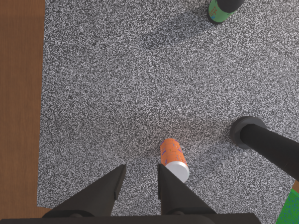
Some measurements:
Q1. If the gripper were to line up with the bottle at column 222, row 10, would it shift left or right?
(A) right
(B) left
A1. A

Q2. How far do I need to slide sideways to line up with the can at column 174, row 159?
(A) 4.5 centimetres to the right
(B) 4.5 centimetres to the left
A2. A

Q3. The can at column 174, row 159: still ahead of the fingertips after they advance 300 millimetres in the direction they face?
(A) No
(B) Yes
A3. A

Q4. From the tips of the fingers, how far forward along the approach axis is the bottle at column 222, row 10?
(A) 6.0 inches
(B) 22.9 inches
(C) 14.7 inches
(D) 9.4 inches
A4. D

